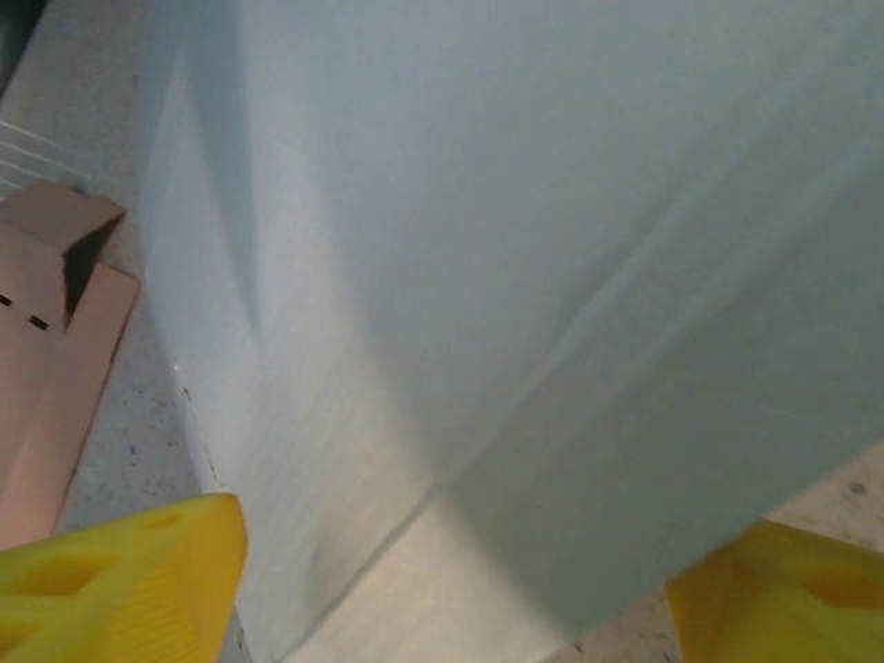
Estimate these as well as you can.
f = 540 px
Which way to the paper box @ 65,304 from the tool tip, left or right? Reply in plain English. In the photo, the paper box @ 65,304 is found to the left of the gripper.
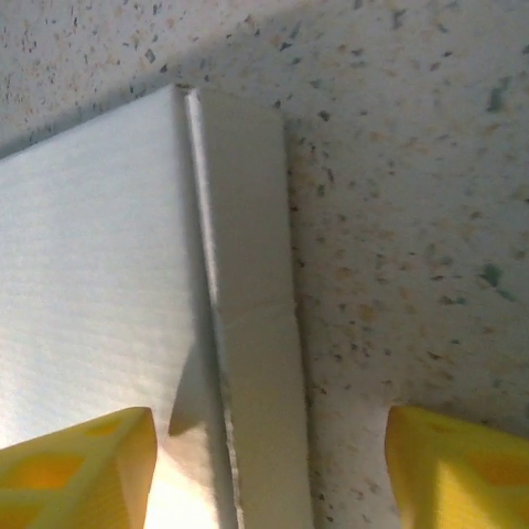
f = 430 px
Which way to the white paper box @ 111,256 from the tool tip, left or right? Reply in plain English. In the photo, the white paper box @ 111,256 is found to the left of the gripper.
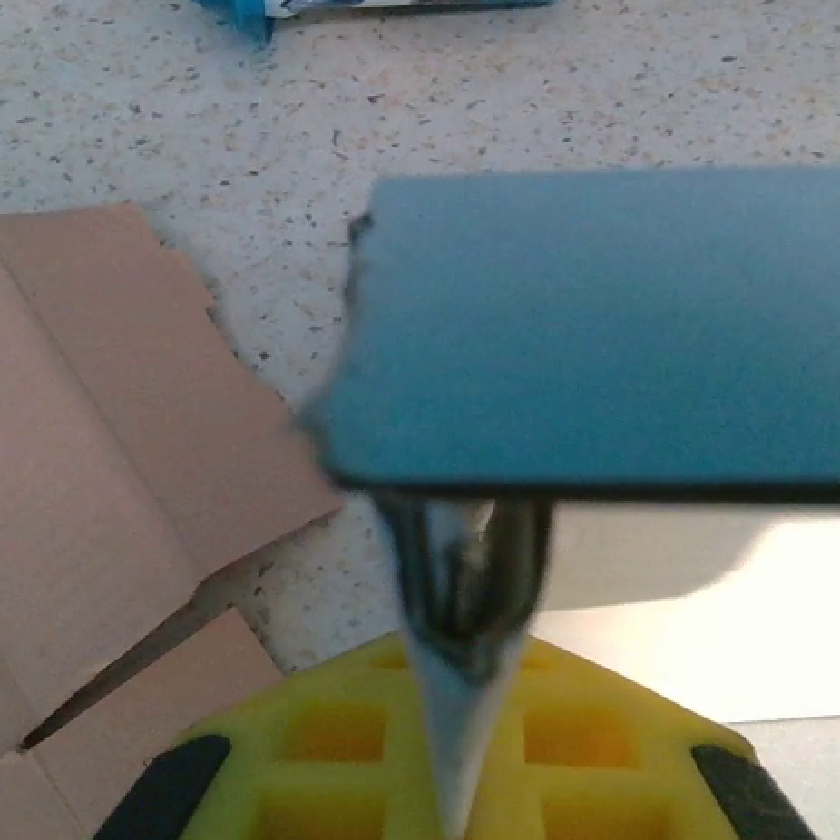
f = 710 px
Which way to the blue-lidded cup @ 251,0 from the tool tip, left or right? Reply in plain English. In the photo, the blue-lidded cup @ 251,0 is found to the left of the gripper.
